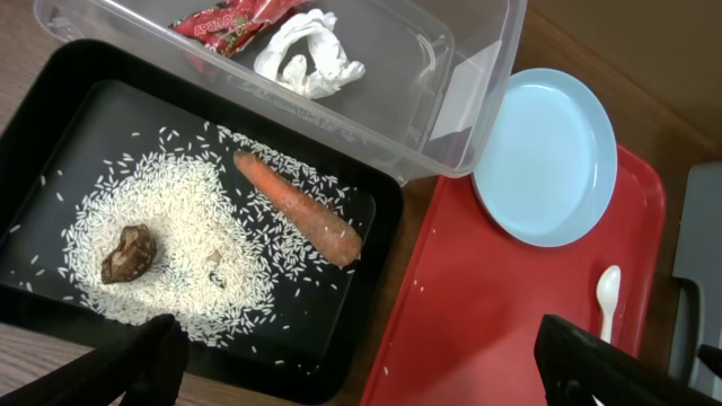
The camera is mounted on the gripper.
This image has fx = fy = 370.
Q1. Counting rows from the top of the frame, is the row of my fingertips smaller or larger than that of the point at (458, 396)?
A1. The row number is smaller for the fingertips.

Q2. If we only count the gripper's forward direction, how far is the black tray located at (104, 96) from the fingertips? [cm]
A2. 21.6 cm or so.

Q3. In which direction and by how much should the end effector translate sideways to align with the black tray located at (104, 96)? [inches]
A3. From here, 7.8 in to the left.

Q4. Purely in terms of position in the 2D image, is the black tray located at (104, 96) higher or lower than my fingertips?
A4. In the 2D image, the black tray located at (104, 96) appears higher than the fingertips.

